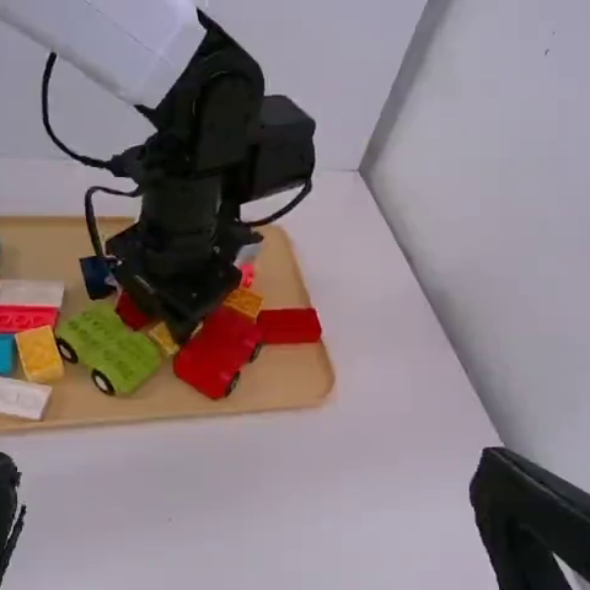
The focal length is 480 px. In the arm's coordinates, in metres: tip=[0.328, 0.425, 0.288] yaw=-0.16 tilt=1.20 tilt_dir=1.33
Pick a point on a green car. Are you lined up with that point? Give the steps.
Green car: pixel (113, 350)
Going straight down, the gripper lands: below the image
Error right in the image ≈ -0.071 m
Error up in the image ≈ 0.232 m
Image right, in the arm's axes = (cos(yaw), sin(yaw)) = (cos(-0.16), sin(-0.16)) = (0.987, -0.159)
Image up, in the arm's axes = (-sin(yaw), cos(yaw)) = (0.159, 0.987)
Move = error right × image right + error up × image up = -0.071 × (0.987, -0.159) + 0.232 × (0.159, 0.987) = (-0.033, 0.240) m
New position = tip + move = (0.328, 0.425) + (-0.033, 0.240) = (0.295, 0.665) m
Distance to move = √((-0.033)² + 0.240²) = 0.242 m
Lined up (within 0.02 m)? 0.242 ≥ 0.02, so no
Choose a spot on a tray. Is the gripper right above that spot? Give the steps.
Tray: pixel (279, 390)
Going straight down, the gripper lands: below the image
Error right in the image ≈ 0.094 m
Error up in the image ≈ 0.223 m
Image right, in the arm's axes = (cos(yaw), sin(yaw)) = (cos(-0.16), sin(-0.16)) = (0.987, -0.159)
Image up, in the arm's axes = (-sin(yaw), cos(yaw)) = (0.159, 0.987)
Move = error right × image right + error up × image up = 0.094 × (0.987, -0.159) + 0.223 × (0.159, 0.987) = (0.128, 0.205) m
New position = tip + move = (0.328, 0.425) + (0.128, 0.205) = (0.456, 0.630) m
Distance to move = √(0.128² + 0.205²) = 0.242 m
Lined up (within 0.02 m)? 0.242 ≥ 0.02, so no
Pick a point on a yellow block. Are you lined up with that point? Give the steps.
Yellow block: pixel (41, 354)
Going straight down, the gripper lands: below the image
Error right in the image ≈ -0.134 m
Error up in the image ≈ 0.221 m
Image right, in the arm's axes = (cos(yaw), sin(yaw)) = (cos(-0.16), sin(-0.16)) = (0.987, -0.159)
Image up, in the arm's axes = (-sin(yaw), cos(yaw)) = (0.159, 0.987)
Move = error right × image right + error up × image up = -0.134 × (0.987, -0.159) + 0.221 × (0.159, 0.987) = (-0.097, 0.239) m
New position = tip + move = (0.328, 0.425) + (-0.097, 0.239) = (0.231, 0.664) m
Distance to move = √((-0.097)² + 0.239²) = 0.258 m
Lined up (within 0.02 m)? 0.258 ≥ 0.02, so no
